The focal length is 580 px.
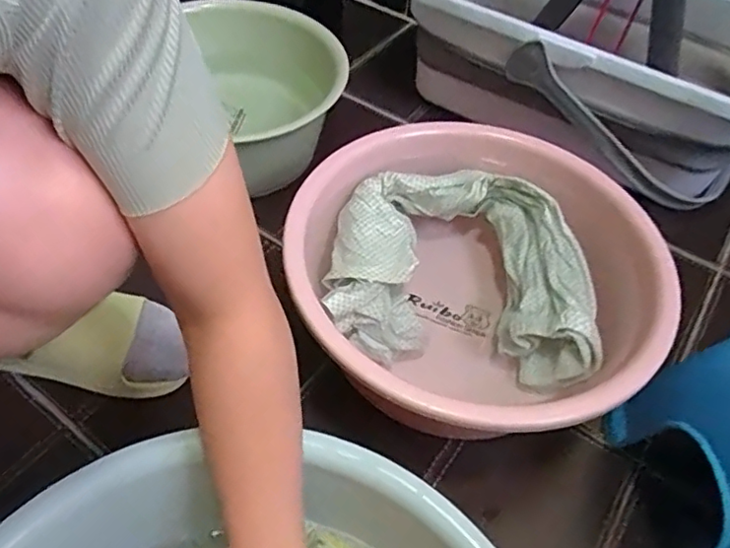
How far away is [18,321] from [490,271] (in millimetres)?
451

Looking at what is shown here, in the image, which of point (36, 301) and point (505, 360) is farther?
point (505, 360)

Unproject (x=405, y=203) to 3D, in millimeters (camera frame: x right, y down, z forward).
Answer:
(42, -75, 619)

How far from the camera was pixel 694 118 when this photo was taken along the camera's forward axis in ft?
2.15

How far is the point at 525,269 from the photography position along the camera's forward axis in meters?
0.58

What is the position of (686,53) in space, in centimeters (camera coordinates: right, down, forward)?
(45.2, -31.1, 84.5)

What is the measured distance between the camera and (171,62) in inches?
8.98

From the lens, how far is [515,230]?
59.8 centimetres

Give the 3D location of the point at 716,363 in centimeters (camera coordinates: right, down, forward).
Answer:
(27.3, 6.9, 46.6)

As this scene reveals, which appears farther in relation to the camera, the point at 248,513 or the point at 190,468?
the point at 190,468

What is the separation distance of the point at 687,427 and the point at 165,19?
460 mm

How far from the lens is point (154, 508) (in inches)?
16.18

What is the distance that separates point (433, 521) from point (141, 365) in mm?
317

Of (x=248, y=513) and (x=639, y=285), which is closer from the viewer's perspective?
(x=248, y=513)

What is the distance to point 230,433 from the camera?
34.0 centimetres

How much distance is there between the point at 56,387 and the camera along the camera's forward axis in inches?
21.71

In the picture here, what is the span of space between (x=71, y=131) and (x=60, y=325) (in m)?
0.12

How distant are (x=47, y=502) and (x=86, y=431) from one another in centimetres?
18.3

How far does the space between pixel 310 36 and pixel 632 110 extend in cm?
41.1

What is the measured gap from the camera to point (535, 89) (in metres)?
0.74

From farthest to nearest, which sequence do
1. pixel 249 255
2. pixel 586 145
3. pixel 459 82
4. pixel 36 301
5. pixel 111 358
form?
pixel 459 82, pixel 586 145, pixel 111 358, pixel 249 255, pixel 36 301

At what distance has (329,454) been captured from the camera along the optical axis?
0.41 metres

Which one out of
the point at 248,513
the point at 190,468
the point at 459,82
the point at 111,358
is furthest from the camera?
the point at 459,82
